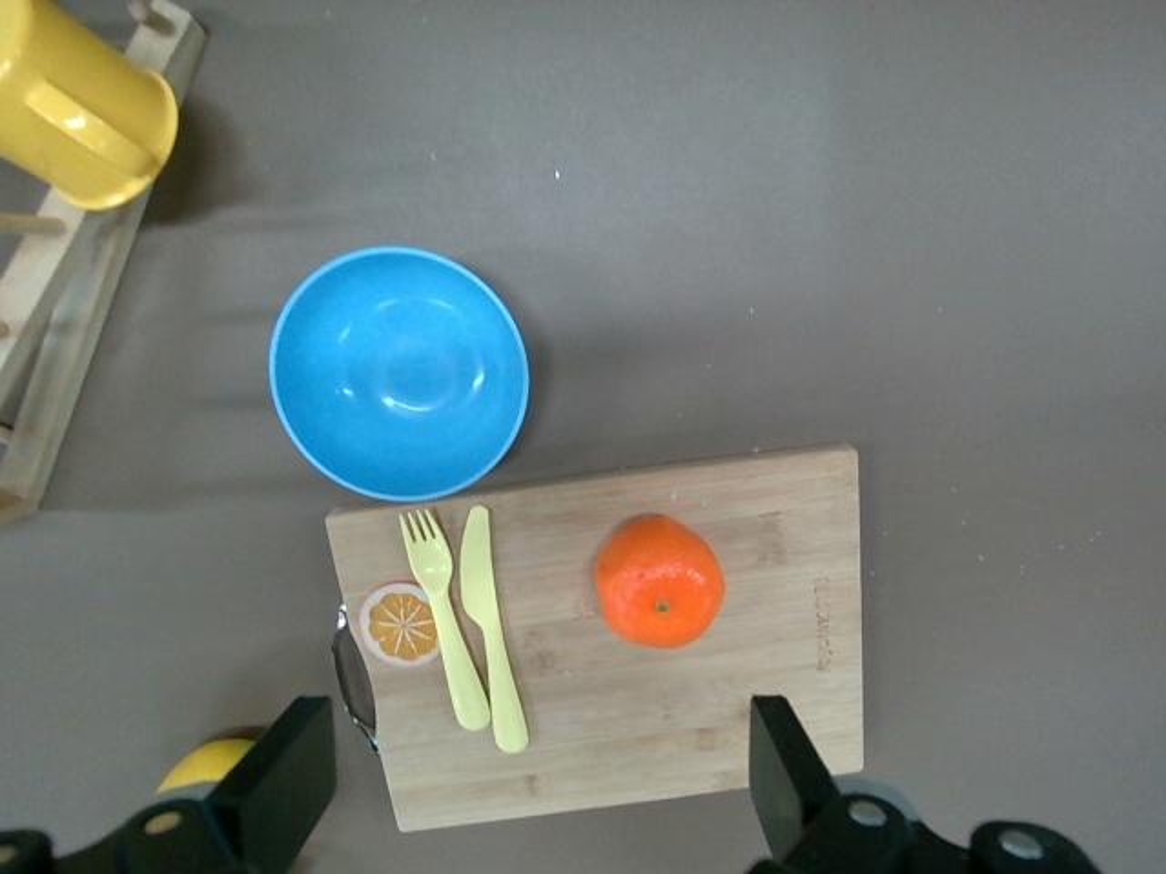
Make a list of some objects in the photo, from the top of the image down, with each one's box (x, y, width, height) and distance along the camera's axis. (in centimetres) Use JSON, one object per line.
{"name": "yellow mug", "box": [0, 0, 179, 209], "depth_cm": 28.2}
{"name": "wooden mug rack", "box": [0, 0, 206, 524], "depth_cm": 35.3}
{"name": "blue bowl", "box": [270, 248, 260, 255], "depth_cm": 40.5}
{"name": "wooden cutting board", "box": [326, 446, 538, 386], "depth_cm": 47.2}
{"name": "yellow knife", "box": [461, 504, 67, 248], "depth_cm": 43.8}
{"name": "yellow fork", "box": [401, 510, 89, 220], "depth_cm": 43.0}
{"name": "orange tangerine", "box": [594, 513, 131, 135], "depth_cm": 38.6}
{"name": "orange slice", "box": [359, 583, 80, 83], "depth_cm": 44.1}
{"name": "yellow round object", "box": [157, 737, 98, 57], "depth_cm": 44.1}

